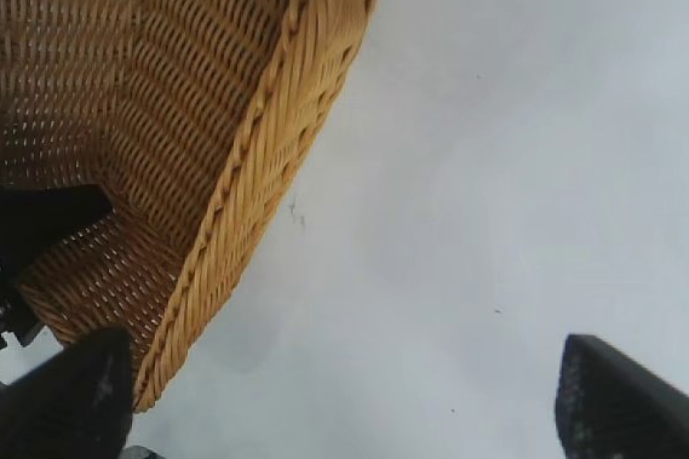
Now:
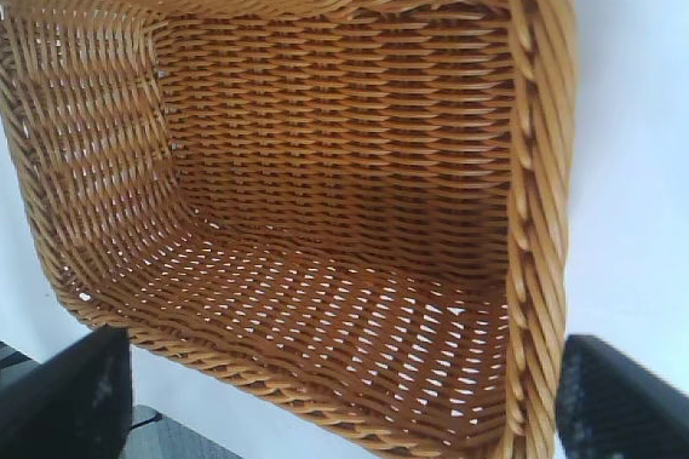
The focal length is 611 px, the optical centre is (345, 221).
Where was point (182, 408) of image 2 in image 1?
[176, 449]
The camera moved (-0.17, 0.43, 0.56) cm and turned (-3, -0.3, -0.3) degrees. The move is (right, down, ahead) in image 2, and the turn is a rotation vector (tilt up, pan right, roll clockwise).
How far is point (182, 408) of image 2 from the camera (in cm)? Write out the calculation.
Same point in image 1: (176, 449)
Lens distortion: small
With the camera's turn undone = (176, 449) rotated by (3, 0.3, 0.3) degrees = (181, 412)
Shift in y = 412 − 408 = 4 px, too small to triangulate
Depth by eye ≈ 48.9 cm
